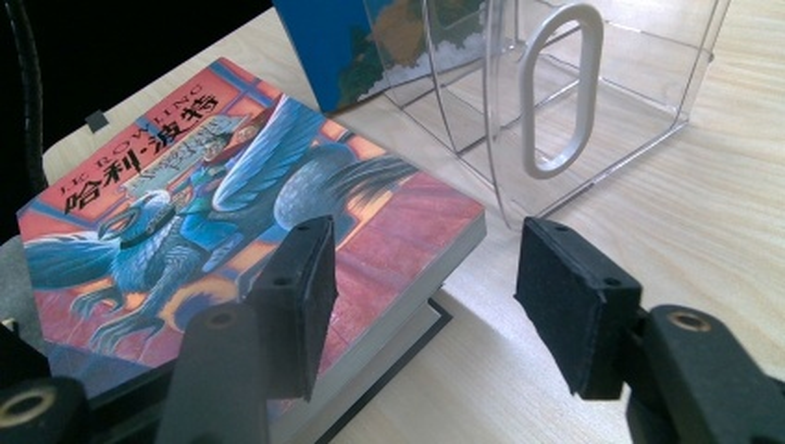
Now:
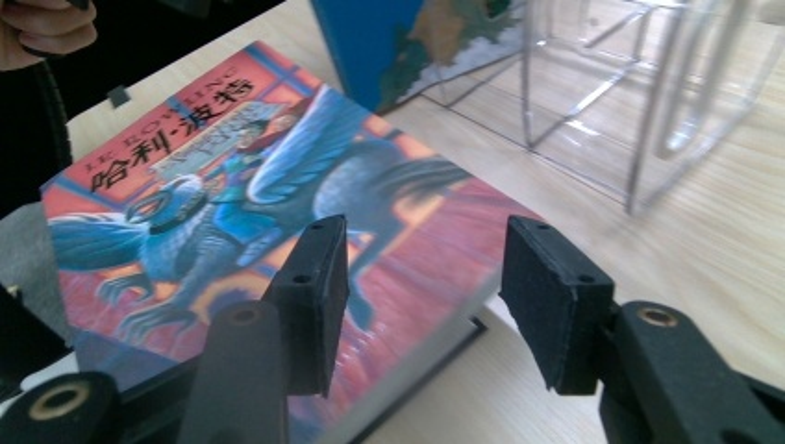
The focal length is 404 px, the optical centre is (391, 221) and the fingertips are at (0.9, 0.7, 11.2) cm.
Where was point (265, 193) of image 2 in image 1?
[229, 201]
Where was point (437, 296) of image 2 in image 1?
[384, 285]
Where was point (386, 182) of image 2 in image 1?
[339, 182]
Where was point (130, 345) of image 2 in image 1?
[102, 354]
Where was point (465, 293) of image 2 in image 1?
[410, 279]
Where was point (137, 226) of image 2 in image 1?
[109, 242]
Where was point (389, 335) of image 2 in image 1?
[339, 324]
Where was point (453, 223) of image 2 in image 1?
[401, 215]
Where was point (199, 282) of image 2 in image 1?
[166, 290]
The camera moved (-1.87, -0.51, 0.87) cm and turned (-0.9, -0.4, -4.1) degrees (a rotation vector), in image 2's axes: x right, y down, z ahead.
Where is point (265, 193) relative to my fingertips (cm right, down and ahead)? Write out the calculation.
Match in image 1: (229, 201)
Lens distortion: small
With the camera's turn undone = (229, 201) rotated by (0.9, 0.4, 4.1) degrees = (234, 183)
Shift in x = 234 − 265 = -31 px
Pixels from centre = 234 − 391 = -157 px
Depth = (focal length × move right − pixels from centre × move ahead) ÷ shift = (404 × (-1.87) − (-157) × 0.87) ÷ (-31) = (-755.48 − (-136.59)) ÷ (-31) = -618.89 ÷ (-31) = 20.0 cm
Right of the camera = (x − centre x) × depth ÷ focal length = (265 − 391) × 20.0 ÷ 404 = -6.2 cm
Down from the camera = (y − centre y) × depth ÷ focal length = (193 − 221) × 20.0 ÷ 404 = -1.4 cm
From the fingertips = (right, down, depth) − fingertips = (-6.2, -1.4, 20.0) − (0.9, 0.7, 11.2) = (-7.1, -2.1, 8.8) cm
Between the fingers? no
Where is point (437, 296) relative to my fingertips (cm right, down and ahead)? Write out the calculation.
Match in image 1: (384, 285)
Lens distortion: small
With the camera's turn undone = (384, 285) rotated by (0.9, 0.4, 4.1) degrees = (383, 278)
Shift in x = 383 − 437 = -54 px
Pixels from centre = 383 − 391 = -8 px
Depth = (focal length × move right − pixels from centre × move ahead) ÷ shift = (404 × (-1.87) − (-8) × 0.87) ÷ (-54) = (-755.48 − (-6.96)) ÷ (-54) = -748.52 ÷ (-54) = 13.9 cm
Right of the camera = (x − centre x) × depth ÷ focal length = (437 − 391) × 13.9 ÷ 404 = 1.6 cm
Down from the camera = (y − centre y) × depth ÷ focal length = (296 − 221) × 13.9 ÷ 404 = 2.6 cm
From the fingertips = (right, down, depth) − fingertips = (1.6, 2.6, 13.9) − (0.9, 0.7, 11.2) = (0.7, 1.9, 2.7) cm
Between the fingers? no
